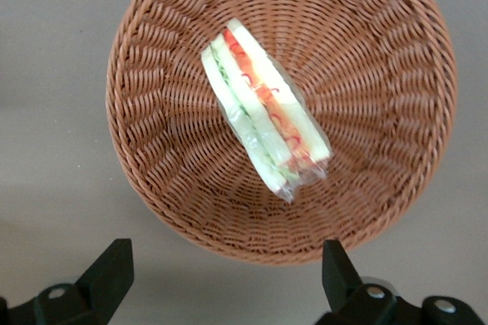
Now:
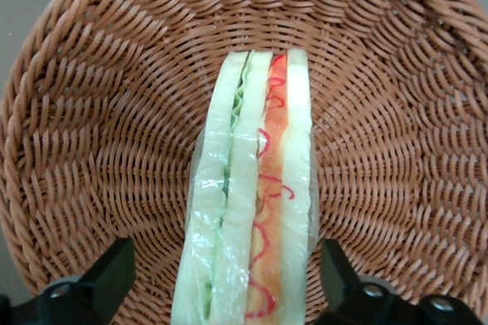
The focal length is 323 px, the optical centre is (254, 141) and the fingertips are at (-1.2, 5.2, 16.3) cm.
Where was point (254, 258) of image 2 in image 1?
[280, 129]
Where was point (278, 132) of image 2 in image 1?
[250, 68]
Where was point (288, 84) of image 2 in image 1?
[239, 42]
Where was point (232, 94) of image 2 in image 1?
[218, 71]
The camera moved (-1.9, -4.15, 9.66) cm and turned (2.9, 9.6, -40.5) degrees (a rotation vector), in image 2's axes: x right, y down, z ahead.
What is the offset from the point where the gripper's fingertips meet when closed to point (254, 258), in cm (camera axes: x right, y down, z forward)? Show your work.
Match in image 1: (280, 129)
Lens distortion: small
Without the rotation = (280, 129) rotated by (-2.9, -9.6, 40.5) degrees = (226, 145)
Disparity in y = 145 − 258 = -113 px
Pixels from centre = 145 − 141 = 4 px
Depth = (focal length × move down − pixels from centre × move ahead) / disparity = (323 × (-4.15) − 4 × 9.66) / (-113) = (-1340.45 − 38.64) / (-113) = -1379.09 / (-113) = 12.2 cm
Right of the camera = (x − centre x) × depth / focal length = (254 − 254) × 12.2 / 323 = 0.0 cm
Down from the camera = (y − centre y) × depth / focal length = (258 − 141) × 12.2 / 323 = 4.4 cm
From the fingertips = (right, down, depth) − fingertips = (0.0, 4.4, 12.2) − (-1.2, 5.2, 16.3) = (1.2, -0.8, -4.1) cm
Would the fingertips close on that exact spot? maybe
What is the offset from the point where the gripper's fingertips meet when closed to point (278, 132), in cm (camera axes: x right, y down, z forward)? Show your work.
Match in image 1: (250, 68)
Lens distortion: small
Without the rotation = (250, 68) rotated by (-2.9, -9.6, 40.5) degrees = (243, 80)
Disparity in y = 80 − 132 = -52 px
Pixels from centre = 80 − 141 = -61 px
Depth = (focal length × move down − pixels from centre × move ahead) / disparity = (323 × (-4.15) − (-61) × 9.66) / (-52) = (-1340.45 − (-589.26)) / (-52) = -751.19 / (-52) = 14.4 cm
Right of the camera = (x − centre x) × depth / focal length = (278 − 254) × 14.4 / 323 = 1.1 cm
Down from the camera = (y − centre y) × depth / focal length = (132 − 141) × 14.4 / 323 = -0.4 cm
From the fingertips = (right, down, depth) − fingertips = (1.1, -0.4, 14.4) − (-1.2, 5.2, 16.3) = (2.3, -5.6, -1.9) cm
Would the fingertips close on that exact spot? no
